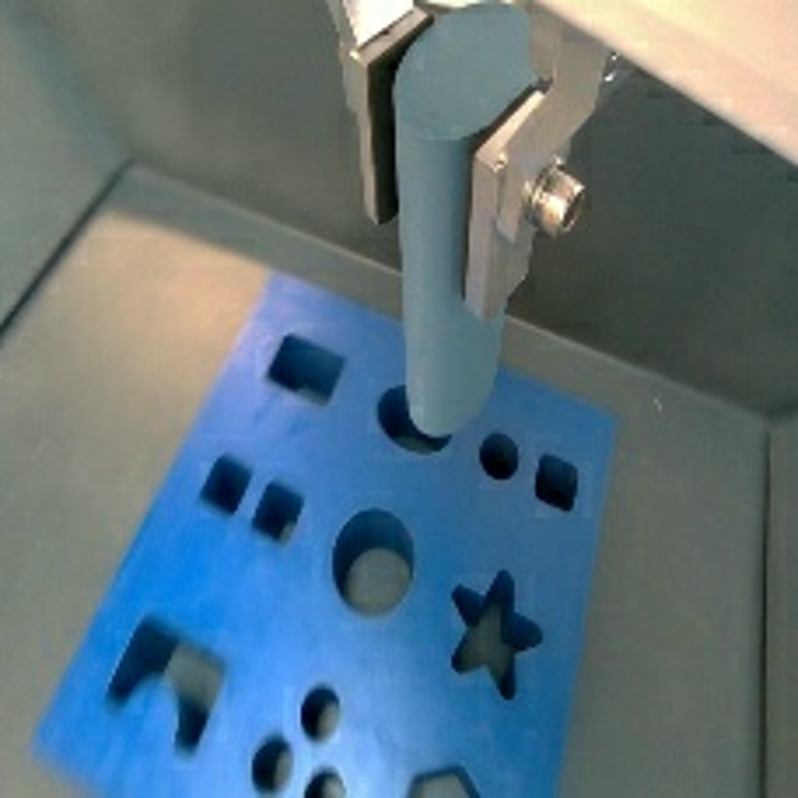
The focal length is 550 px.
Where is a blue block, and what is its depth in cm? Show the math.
Location: (243, 645)
Edges: (149, 516), (570, 697)
Size in the image = sqrt((570 - 149)^2 + (697 - 516)^2) = 458 px
True size: about 22.7 cm
Distance = focal length * true size / size in the image = 550 * 22.7 / 458 = 27.3 cm
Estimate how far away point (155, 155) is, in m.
0.462
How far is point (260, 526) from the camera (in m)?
0.301
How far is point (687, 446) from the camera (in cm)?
36.7
